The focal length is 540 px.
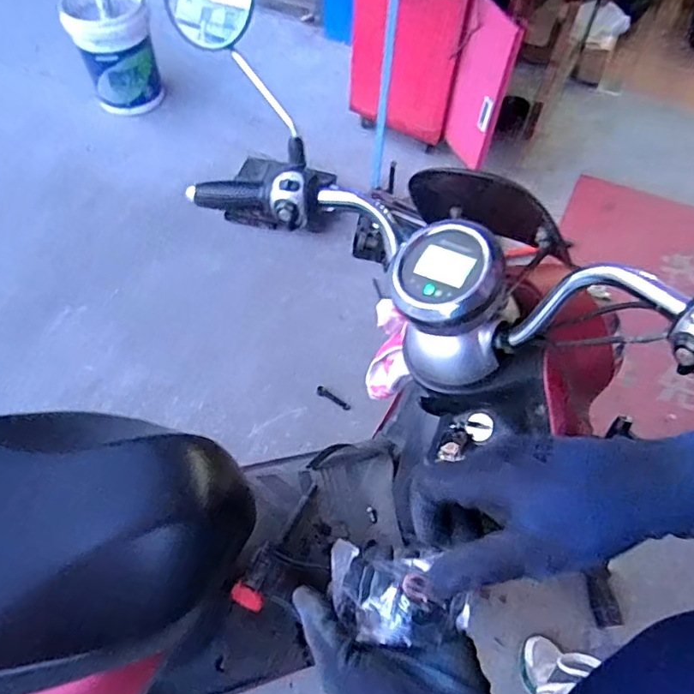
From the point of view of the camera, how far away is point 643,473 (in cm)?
26.7

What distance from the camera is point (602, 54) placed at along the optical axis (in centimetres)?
236.1

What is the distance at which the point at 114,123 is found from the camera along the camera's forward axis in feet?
6.361

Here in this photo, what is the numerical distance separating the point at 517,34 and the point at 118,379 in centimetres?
139.2

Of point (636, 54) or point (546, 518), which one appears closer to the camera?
point (546, 518)

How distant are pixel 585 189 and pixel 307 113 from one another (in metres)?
1.041

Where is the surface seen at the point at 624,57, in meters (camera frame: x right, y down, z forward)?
(1.131, -1.170, 2.381)

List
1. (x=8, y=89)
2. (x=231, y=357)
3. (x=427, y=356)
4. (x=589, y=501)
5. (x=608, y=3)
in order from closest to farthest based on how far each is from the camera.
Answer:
1. (x=589, y=501)
2. (x=427, y=356)
3. (x=231, y=357)
4. (x=8, y=89)
5. (x=608, y=3)

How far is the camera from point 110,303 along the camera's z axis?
5.152 ft

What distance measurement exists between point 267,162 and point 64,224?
67.6 centimetres

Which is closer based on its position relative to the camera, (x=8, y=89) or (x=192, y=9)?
(x=192, y=9)

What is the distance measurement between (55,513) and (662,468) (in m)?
0.603

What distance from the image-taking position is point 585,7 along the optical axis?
2343 millimetres

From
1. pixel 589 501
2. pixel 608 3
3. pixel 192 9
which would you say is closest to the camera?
pixel 589 501

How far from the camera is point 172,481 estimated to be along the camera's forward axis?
0.642m

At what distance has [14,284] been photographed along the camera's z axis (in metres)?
1.544

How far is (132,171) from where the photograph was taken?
1.852 meters

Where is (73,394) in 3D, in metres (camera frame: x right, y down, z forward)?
(-0.706, 0.126, 1.379)

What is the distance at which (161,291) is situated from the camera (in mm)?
1615

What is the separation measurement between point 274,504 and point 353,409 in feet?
1.684

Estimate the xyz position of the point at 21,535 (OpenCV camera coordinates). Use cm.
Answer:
(-35.9, 20.8, 57.4)

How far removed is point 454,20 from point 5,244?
1.442 meters

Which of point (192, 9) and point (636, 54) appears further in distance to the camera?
point (636, 54)
